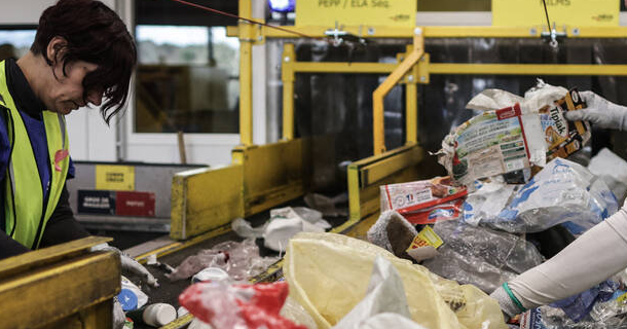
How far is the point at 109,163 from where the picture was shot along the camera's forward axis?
3.98m

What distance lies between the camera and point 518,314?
1.38 m

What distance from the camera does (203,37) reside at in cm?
553

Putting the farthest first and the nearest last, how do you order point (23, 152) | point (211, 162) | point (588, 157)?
1. point (211, 162)
2. point (588, 157)
3. point (23, 152)

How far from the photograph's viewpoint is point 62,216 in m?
2.18

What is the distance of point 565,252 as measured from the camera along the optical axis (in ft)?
4.35

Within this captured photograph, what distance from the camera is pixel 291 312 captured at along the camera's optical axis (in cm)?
121

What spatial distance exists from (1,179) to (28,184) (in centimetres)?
8

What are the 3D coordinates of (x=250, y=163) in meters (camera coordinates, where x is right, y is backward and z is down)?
(-0.32, -3.47, -0.01)

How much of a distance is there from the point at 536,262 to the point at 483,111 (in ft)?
2.28

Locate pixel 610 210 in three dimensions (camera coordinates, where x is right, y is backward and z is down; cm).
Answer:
(95, -192, 15)

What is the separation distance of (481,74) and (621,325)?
7.35ft

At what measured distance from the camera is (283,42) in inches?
158

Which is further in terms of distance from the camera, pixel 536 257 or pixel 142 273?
pixel 142 273

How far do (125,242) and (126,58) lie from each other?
6.99 ft

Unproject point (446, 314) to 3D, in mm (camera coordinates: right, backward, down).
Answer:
(246, -1160, 274)

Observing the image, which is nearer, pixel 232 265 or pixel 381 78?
pixel 232 265

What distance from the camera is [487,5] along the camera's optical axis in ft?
15.6

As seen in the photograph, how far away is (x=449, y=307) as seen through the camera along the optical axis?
124 cm

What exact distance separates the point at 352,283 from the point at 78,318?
19.0 inches

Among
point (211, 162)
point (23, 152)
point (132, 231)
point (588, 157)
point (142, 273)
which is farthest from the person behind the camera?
point (211, 162)

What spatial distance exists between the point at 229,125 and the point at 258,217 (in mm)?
2124
